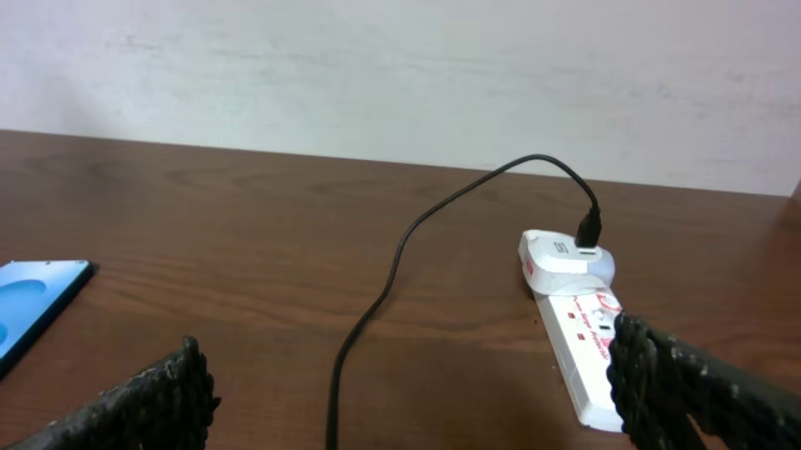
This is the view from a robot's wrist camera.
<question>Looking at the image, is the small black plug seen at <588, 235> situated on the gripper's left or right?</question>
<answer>right</answer>
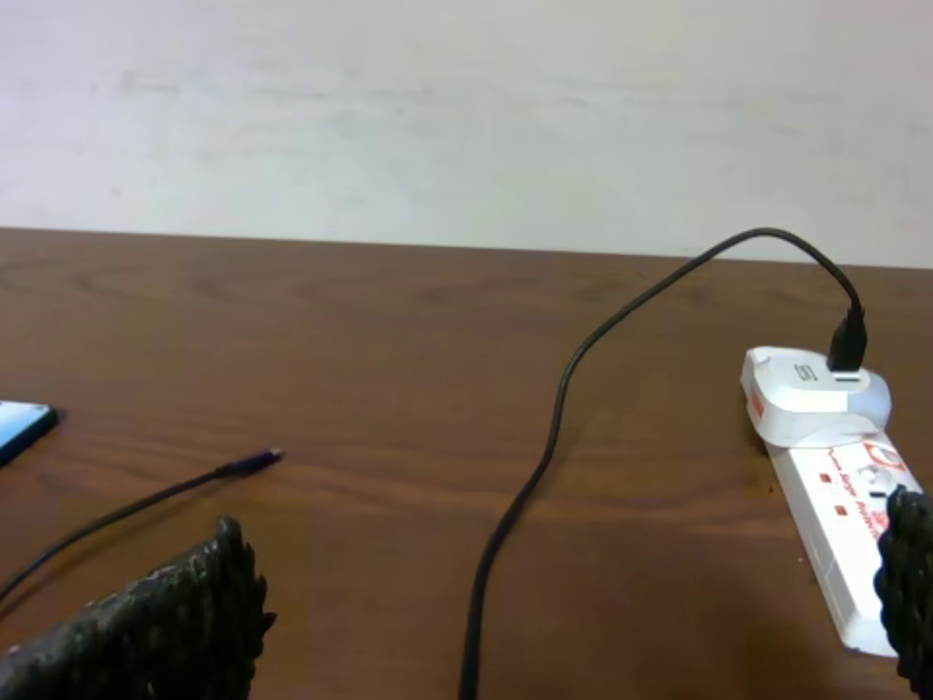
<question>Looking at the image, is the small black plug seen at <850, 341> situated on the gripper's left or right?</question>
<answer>right</answer>
